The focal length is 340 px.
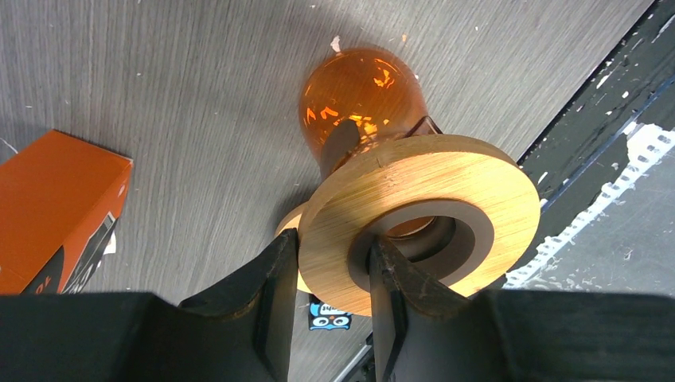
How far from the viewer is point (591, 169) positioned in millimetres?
318

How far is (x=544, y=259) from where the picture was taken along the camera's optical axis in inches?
15.40

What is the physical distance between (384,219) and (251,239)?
22.3cm

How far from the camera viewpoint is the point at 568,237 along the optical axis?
0.373m

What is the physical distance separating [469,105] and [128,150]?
0.860 feet

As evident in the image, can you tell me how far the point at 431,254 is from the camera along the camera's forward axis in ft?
0.531

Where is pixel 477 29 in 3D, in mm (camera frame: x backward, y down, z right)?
(-234, -112, 96)

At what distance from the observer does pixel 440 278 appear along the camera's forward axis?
0.514 ft

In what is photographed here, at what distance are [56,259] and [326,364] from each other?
39.2cm

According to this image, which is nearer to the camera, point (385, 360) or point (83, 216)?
point (385, 360)

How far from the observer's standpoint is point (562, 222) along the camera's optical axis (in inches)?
14.05

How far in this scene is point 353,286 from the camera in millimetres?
153

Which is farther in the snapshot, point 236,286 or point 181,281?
point 181,281

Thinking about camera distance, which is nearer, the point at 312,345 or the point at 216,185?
the point at 216,185

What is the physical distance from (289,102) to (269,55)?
3.5cm

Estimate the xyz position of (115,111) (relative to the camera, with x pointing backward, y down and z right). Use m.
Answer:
(-0.238, -0.057, -0.155)

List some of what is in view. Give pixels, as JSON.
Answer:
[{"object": "wooden ring", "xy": [414, 179]}]

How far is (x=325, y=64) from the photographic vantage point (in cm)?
23.3
